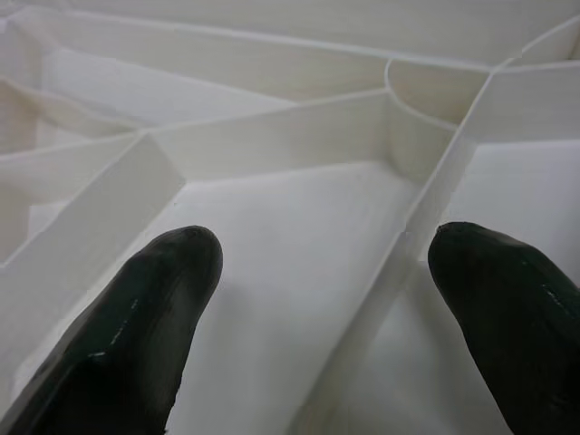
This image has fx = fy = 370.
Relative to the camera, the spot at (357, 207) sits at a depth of 5.5 in.
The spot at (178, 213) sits 6.5 in from the camera.
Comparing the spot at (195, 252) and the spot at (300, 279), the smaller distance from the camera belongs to the spot at (195, 252).
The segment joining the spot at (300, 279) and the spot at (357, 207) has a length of 1.4 in.
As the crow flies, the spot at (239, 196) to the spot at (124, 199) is 2.0 in.
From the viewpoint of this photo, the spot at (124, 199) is 6.4 in away.
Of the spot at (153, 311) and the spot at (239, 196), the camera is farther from the spot at (239, 196).
